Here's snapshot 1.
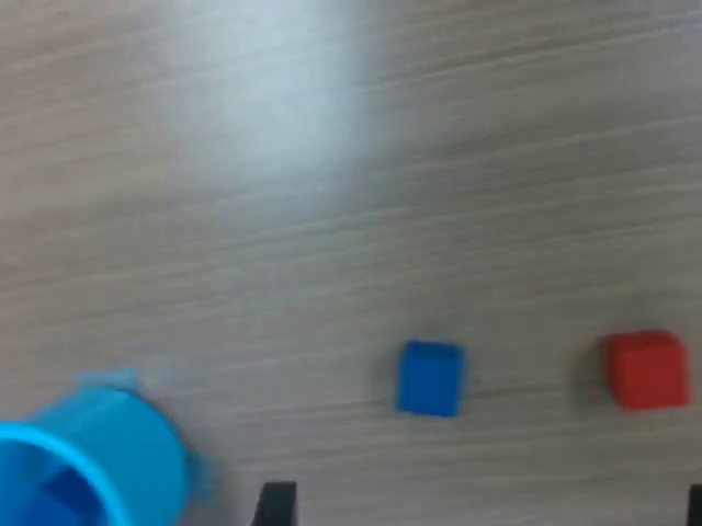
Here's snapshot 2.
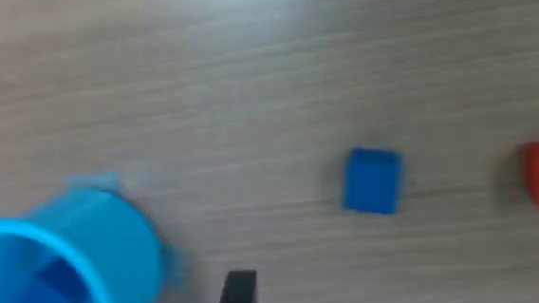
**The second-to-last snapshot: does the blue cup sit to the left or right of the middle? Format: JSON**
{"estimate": "left"}

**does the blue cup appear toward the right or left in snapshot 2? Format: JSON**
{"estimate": "left"}

